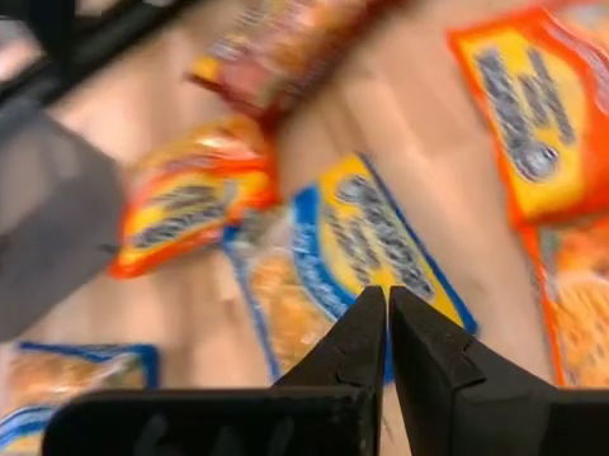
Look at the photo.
In the pointing direction, the distance still to close between the jaws and the blue-and-yellow noodle packet at (371, 247) is 12.6 centimetres.
